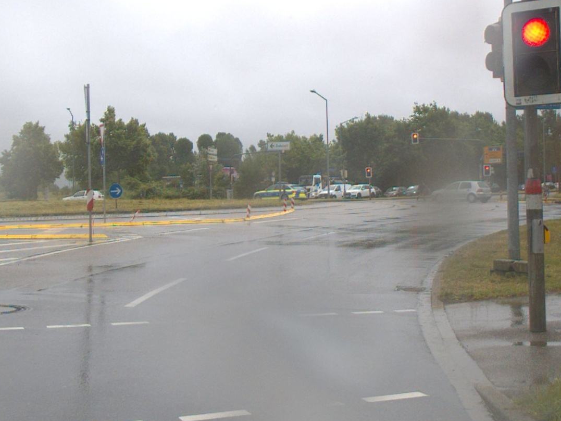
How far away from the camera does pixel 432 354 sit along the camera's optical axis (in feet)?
25.0

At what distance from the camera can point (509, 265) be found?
12.7 meters

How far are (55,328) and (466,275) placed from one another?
21.3 ft

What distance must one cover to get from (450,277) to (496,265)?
2.96 feet

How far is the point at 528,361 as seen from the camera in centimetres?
729

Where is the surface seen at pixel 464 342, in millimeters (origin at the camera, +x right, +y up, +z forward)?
(1800, -1225, 8402)

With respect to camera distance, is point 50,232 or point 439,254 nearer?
point 439,254

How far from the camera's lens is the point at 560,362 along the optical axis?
7.27 m

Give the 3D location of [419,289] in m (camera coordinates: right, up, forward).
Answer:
(2.00, -1.10, 12.38)

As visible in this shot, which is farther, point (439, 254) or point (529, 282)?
point (439, 254)

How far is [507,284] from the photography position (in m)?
11.6

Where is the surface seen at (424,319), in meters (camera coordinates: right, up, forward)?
(1.64, -1.18, 9.73)

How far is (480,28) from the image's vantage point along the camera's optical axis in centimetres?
873

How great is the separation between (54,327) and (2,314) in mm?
1266

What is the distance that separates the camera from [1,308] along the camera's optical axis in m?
9.83

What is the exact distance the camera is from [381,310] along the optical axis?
401 inches

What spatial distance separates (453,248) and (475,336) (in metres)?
10.0

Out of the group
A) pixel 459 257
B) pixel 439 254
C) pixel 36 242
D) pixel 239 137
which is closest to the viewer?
pixel 459 257

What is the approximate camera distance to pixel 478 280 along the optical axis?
12327 mm

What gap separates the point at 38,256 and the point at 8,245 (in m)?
3.46

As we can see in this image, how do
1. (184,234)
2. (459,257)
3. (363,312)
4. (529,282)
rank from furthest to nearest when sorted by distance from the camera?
(184,234) → (459,257) → (529,282) → (363,312)

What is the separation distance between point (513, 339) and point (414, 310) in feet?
6.72

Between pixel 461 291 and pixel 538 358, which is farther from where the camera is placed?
pixel 461 291
